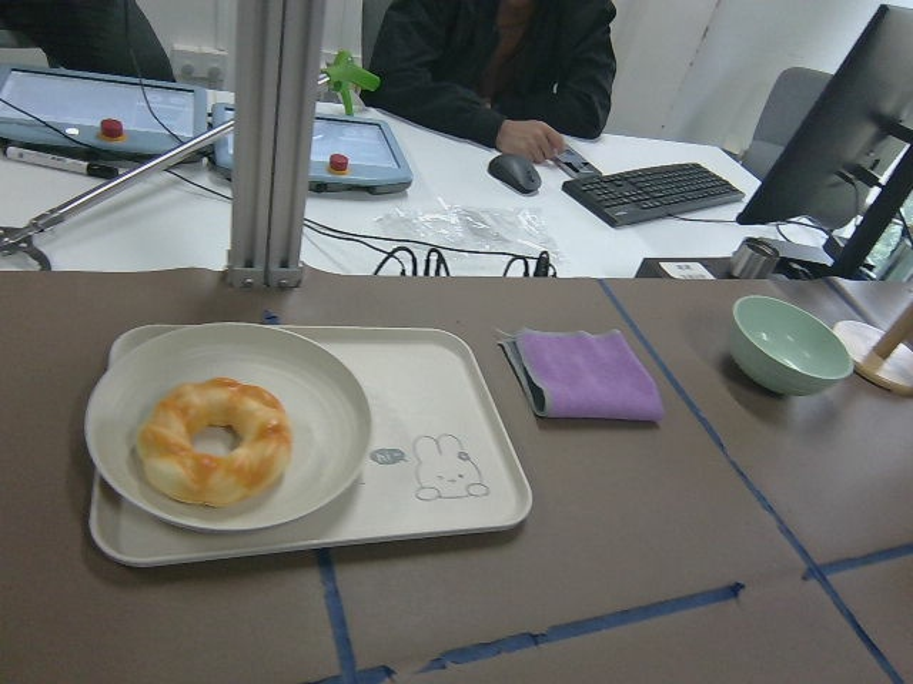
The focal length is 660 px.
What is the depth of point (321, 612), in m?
0.418
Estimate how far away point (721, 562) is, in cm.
52.9
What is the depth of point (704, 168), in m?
1.475
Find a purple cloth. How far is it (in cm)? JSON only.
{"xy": [575, 374], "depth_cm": 64.0}
